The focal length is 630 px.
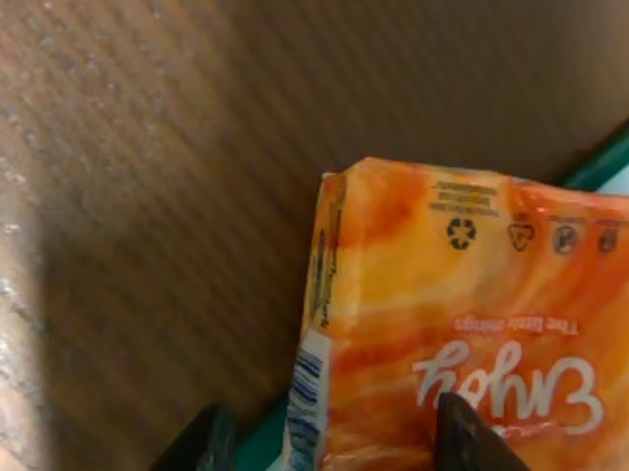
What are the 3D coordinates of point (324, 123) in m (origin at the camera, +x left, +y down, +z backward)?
(-0.002, -0.020, -0.109)

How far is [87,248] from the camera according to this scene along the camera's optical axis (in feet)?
0.323

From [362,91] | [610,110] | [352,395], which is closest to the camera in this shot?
[352,395]

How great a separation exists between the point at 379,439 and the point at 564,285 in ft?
0.116

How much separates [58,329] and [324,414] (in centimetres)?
4.5

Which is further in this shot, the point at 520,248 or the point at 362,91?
the point at 362,91

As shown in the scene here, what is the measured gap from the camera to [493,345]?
90mm

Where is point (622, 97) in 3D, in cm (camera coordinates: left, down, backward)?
(-6.6, -3.0, -13.2)

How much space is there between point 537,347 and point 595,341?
10 mm

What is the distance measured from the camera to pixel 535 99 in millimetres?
124

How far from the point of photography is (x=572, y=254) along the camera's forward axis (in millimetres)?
92

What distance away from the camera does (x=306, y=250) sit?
0.111 meters

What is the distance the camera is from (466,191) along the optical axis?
88mm

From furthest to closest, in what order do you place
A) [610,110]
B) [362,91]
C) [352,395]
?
[610,110]
[362,91]
[352,395]

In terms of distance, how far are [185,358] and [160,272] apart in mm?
16

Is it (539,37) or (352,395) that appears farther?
(539,37)

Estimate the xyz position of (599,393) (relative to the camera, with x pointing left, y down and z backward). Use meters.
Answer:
(-0.043, 0.024, -0.094)

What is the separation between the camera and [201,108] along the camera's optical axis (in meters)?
0.102

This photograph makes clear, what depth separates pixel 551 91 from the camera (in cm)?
12.5

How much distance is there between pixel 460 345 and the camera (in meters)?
0.088

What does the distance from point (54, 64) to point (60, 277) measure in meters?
0.033

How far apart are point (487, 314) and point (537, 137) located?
52mm

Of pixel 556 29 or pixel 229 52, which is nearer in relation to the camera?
pixel 229 52
